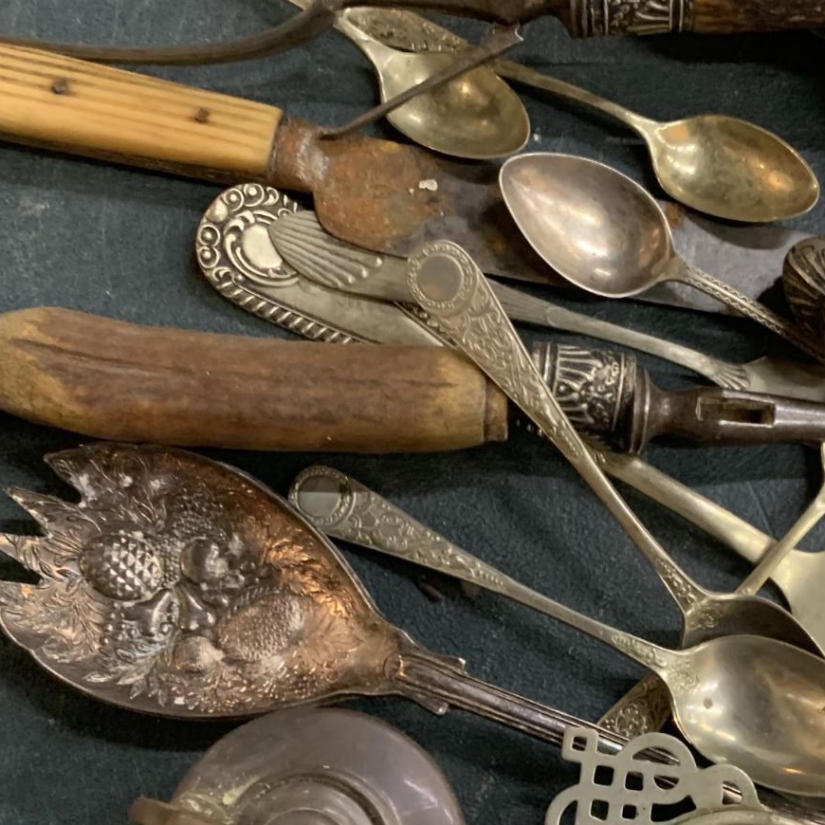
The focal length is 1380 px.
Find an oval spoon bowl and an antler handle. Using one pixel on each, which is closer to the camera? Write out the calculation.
Oval spoon bowl: pixel (587, 222), depth ≈ 27.2 cm
Antler handle: pixel (193, 378), depth ≈ 24.6 cm
Compare the depths: 24.6 < 27.2
Closer to the camera: antler handle
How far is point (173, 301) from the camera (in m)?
0.275
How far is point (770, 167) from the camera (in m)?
0.278
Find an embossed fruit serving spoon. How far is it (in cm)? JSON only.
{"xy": [314, 634], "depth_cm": 26.7}
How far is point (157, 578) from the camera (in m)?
0.266
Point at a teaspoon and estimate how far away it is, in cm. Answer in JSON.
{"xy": [747, 620], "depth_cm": 26.9}
